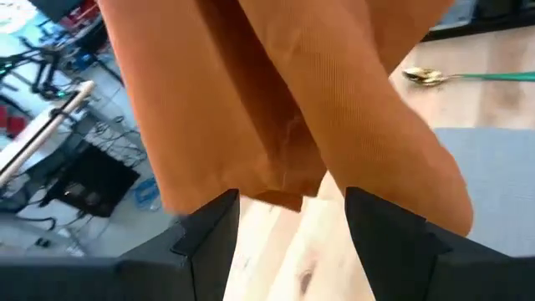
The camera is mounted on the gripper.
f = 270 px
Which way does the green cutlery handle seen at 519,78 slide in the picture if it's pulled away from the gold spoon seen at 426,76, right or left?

right

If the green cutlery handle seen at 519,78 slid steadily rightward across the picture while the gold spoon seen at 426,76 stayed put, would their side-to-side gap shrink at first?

no

